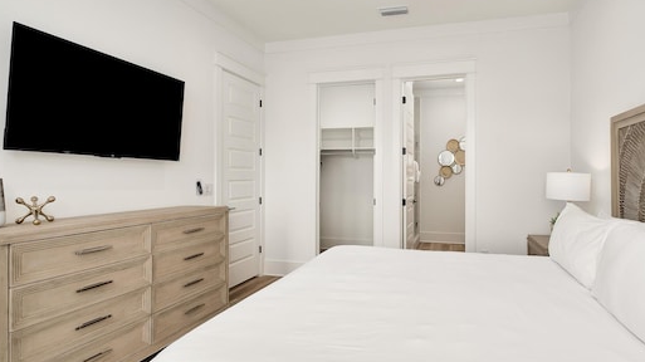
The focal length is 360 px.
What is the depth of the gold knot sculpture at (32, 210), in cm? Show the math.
Edge pixels: (15, 200), (55, 200)
Real size ≈ 21.5 cm
Apparent size = 55 - 15 = 40 px
Distance from the camera = focal length * real size / apparent size = 360 * 21.5 / 40 = 193.5 cm
